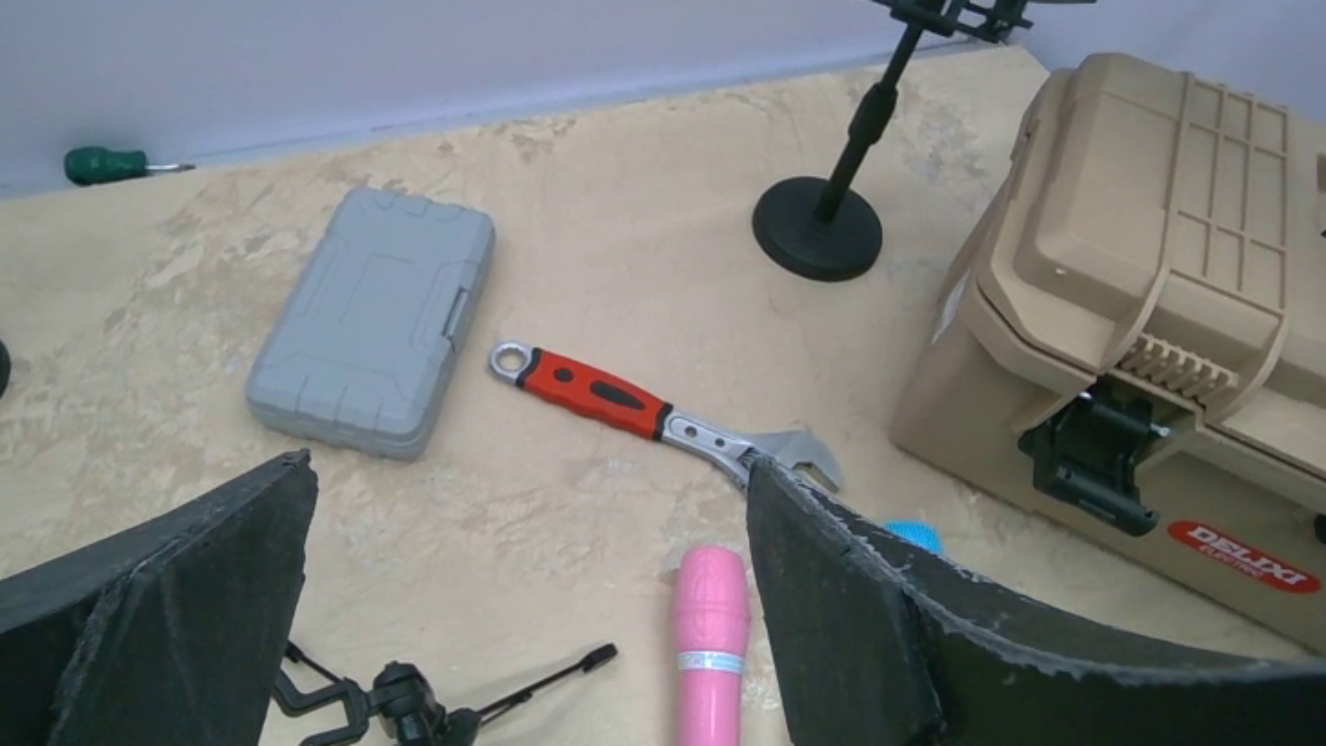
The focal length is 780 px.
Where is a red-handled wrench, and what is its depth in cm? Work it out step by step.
Position in the image: (586, 390)
Opposite edges: (495, 372), (839, 480)
Apparent size = sqrt((839 - 495)^2 + (480 - 372)^2) = 361 px
Physical size: about 24.6 cm
Distance = focal length * physical size / apparent size = 780 * 24.6 / 361 = 53.2 cm
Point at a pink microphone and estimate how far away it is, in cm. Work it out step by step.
Position in the image: (708, 590)
Opposite edges: (679, 662), (743, 662)
Apparent size = 743 - 679 = 64 px
Physical size: about 3.5 cm
Distance = focal length * physical size / apparent size = 780 * 3.5 / 64 = 42.7 cm
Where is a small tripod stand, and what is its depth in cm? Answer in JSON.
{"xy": [430, 732], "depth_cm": 26.3}
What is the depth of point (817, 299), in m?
0.63
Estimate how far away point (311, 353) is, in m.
0.50
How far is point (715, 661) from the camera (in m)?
0.43
